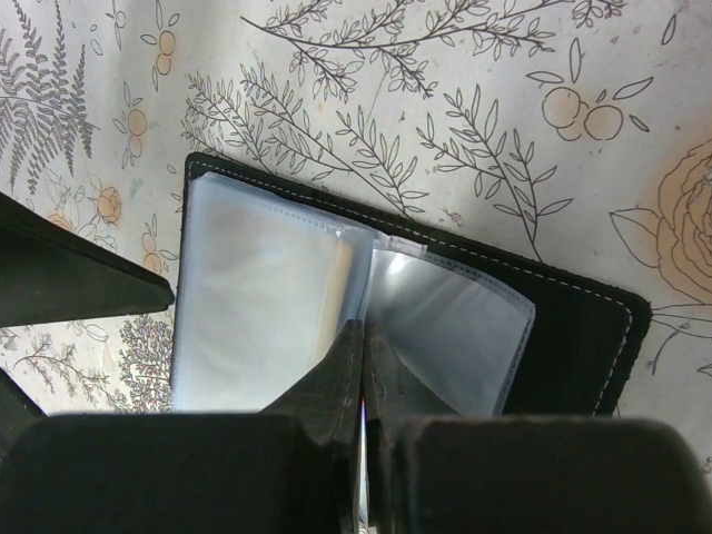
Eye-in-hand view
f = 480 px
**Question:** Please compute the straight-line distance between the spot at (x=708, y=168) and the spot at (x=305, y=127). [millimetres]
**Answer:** 111 millimetres or so.

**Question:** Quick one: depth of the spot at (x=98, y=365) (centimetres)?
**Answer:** Around 25.5 centimetres.

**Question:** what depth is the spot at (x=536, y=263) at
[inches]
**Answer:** Estimated at 4.9 inches.

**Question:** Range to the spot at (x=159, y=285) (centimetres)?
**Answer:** Depth: 17.0 centimetres.

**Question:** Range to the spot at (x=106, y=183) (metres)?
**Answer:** About 0.225 metres.

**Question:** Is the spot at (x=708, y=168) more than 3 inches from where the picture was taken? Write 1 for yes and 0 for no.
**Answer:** 1

